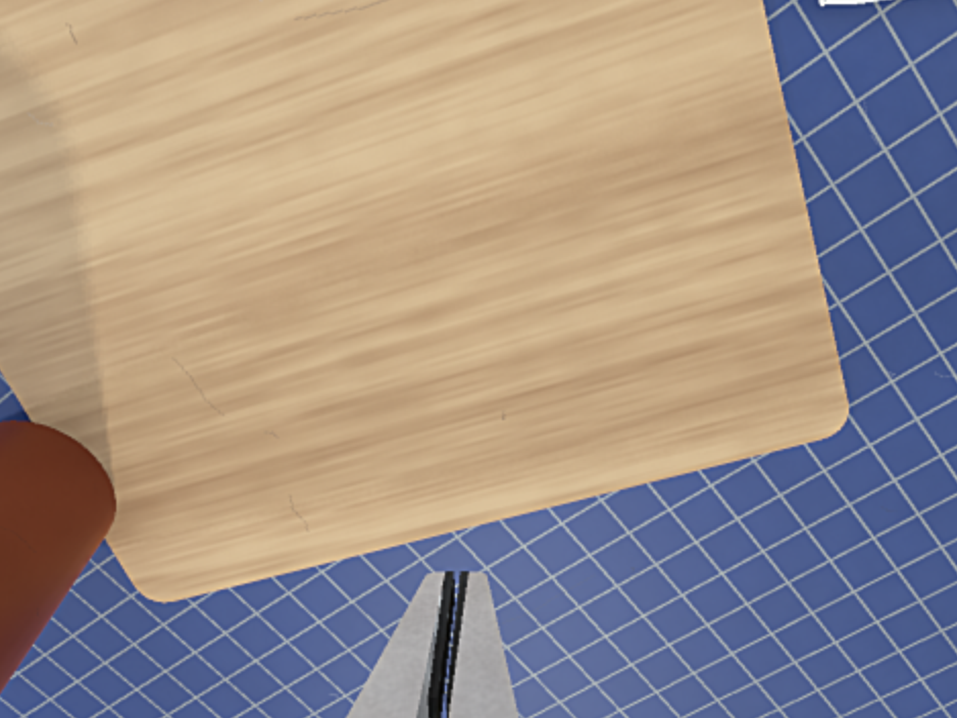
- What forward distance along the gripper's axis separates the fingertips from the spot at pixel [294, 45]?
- 0.13 m
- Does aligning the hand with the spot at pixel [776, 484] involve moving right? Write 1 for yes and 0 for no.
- 1
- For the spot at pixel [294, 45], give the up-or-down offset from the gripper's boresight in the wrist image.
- Up: 0.06 m
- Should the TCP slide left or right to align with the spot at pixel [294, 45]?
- Left
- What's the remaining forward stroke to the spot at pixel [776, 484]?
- 0.12 m
